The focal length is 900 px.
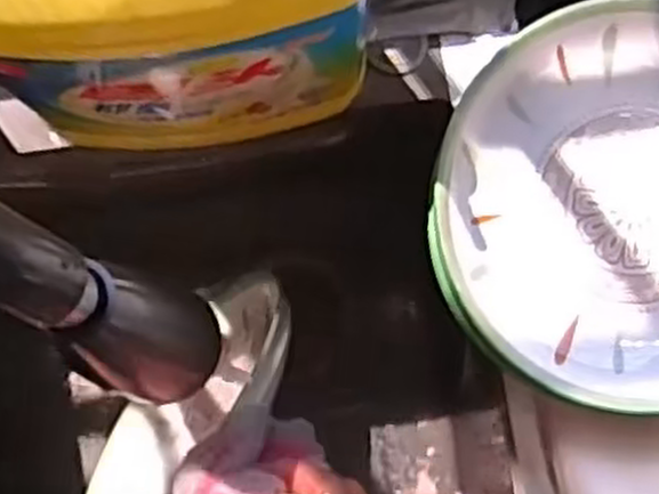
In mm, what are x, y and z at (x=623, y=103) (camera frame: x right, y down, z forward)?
(158, -76, 476)

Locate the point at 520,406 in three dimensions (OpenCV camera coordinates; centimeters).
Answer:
(11.6, 9.6, 52.7)

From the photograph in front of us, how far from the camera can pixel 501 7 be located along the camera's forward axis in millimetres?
555

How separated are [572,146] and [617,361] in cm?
11.5

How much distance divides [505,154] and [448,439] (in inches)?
12.92

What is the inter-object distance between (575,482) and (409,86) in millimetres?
256

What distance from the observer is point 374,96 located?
21.99 inches

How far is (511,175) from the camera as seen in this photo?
0.47 meters

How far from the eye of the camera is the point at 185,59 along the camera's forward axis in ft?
1.26

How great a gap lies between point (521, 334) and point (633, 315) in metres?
0.06

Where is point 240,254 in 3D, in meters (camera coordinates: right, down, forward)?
(-0.066, 0.008, 0.711)

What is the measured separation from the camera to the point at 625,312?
0.46 metres

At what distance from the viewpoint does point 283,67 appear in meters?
0.42

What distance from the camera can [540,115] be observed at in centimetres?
47.0

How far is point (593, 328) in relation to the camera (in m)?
0.46

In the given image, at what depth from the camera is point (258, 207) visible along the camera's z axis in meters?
0.70
